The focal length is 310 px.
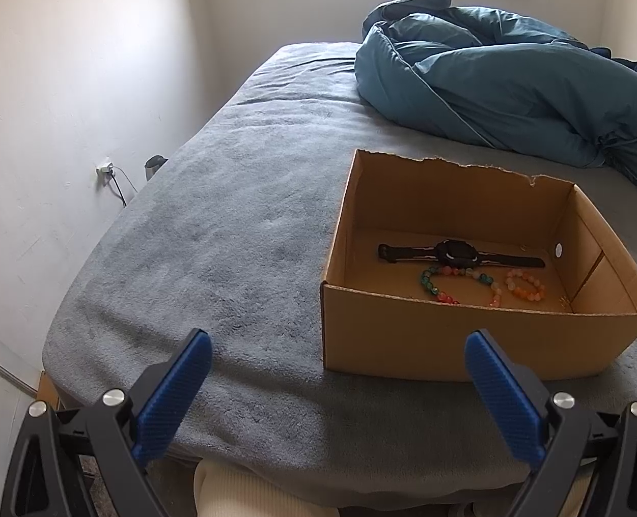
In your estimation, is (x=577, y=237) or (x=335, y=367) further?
(x=577, y=237)

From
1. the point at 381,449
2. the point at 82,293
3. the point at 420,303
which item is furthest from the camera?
the point at 82,293

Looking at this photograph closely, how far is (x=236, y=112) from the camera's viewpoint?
748 mm

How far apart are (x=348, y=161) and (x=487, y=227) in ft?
0.90

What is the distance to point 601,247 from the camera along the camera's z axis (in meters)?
0.24

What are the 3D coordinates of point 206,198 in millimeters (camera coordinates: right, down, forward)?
(-178, -95, 472)

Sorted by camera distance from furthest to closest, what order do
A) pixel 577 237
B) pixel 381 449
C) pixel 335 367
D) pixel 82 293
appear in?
pixel 82 293
pixel 577 237
pixel 335 367
pixel 381 449

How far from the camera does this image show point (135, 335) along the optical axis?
0.30 metres

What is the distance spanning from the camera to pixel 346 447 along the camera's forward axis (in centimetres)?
22.0

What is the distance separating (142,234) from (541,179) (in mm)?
561

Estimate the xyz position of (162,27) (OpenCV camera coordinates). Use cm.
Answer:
(-88.2, -124.9, 120.7)

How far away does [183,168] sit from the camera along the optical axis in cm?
55.3

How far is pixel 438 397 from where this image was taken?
0.24 m

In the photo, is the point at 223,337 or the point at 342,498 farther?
the point at 223,337

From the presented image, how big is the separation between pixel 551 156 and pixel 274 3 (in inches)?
74.20

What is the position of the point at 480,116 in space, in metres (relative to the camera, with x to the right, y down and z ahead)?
(0.347, -0.306, 0.560)

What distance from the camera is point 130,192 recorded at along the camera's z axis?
4.239 feet

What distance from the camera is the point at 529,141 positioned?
0.54 m

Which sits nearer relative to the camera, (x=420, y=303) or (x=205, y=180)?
(x=420, y=303)

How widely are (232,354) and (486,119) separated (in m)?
0.65

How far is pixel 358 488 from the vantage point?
0.672 feet

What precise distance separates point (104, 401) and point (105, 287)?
0.37m

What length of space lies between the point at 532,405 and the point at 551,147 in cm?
72.7
